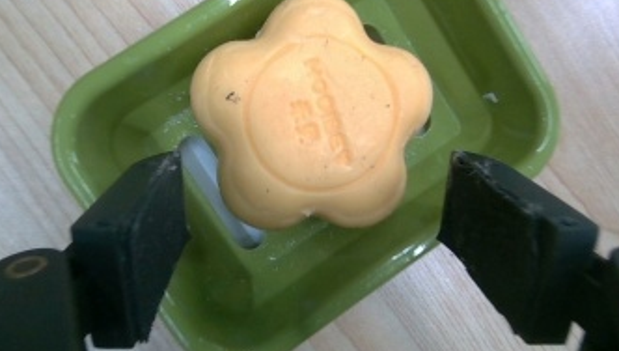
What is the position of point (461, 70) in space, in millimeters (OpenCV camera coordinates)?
(46, -32, 124)

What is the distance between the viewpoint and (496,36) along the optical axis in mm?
108

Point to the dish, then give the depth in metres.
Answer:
(496, 64), 0.113 metres

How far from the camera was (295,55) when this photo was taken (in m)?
0.09

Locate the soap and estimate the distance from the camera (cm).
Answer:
(314,111), 9.3 cm

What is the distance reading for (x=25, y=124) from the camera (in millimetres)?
129

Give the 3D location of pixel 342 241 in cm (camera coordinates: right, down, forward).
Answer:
(1.0, 2.1, 13.1)

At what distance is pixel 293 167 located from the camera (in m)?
0.09

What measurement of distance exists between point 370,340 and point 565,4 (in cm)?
14.9

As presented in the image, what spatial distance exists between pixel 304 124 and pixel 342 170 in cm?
1.4

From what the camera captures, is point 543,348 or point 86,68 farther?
point 543,348

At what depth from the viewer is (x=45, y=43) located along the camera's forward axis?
0.425 feet

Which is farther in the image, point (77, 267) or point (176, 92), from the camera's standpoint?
point (176, 92)

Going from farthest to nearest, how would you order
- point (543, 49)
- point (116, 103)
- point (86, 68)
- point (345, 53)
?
1. point (543, 49)
2. point (86, 68)
3. point (116, 103)
4. point (345, 53)

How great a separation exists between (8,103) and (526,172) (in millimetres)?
160

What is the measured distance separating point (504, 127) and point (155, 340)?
0.13m

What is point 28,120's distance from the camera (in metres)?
0.13

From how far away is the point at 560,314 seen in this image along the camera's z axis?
0.07 metres

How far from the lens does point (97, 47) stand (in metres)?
0.13
